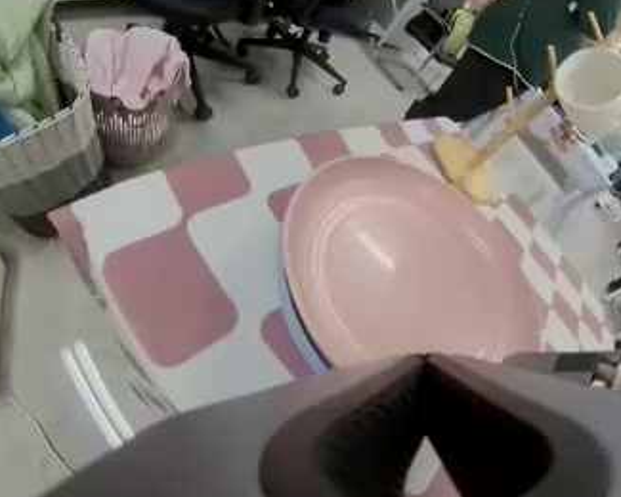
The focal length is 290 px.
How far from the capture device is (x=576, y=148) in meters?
0.764

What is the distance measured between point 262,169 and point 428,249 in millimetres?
182

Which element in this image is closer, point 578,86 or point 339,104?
point 578,86

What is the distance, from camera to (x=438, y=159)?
1.346ft

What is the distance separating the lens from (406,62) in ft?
7.948

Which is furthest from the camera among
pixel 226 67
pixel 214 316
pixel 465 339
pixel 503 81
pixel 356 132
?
pixel 226 67

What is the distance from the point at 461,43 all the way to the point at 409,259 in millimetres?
2257

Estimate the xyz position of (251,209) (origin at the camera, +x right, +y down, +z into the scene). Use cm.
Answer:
(-5.0, -3.2, 24.8)

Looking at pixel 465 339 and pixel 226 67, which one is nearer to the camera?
pixel 465 339

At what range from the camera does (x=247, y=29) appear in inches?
61.03

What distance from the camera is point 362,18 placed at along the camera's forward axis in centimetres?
119.8

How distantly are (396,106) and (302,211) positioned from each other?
199.9cm

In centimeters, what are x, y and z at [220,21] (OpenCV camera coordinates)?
(-34.5, -70.8, 81.2)

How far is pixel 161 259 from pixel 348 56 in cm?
234.2

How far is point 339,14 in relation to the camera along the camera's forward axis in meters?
1.108

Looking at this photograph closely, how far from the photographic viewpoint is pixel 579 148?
2.468ft

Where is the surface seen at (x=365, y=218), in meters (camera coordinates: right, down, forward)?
(0.051, -0.028, 0.269)

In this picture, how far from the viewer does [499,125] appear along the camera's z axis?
101.4cm

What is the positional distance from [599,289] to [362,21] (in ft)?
10.537

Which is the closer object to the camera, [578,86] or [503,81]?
[578,86]

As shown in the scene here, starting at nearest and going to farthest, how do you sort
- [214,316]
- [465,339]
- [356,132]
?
[214,316]
[465,339]
[356,132]

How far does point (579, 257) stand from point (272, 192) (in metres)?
3.340

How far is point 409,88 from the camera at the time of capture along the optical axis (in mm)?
2118
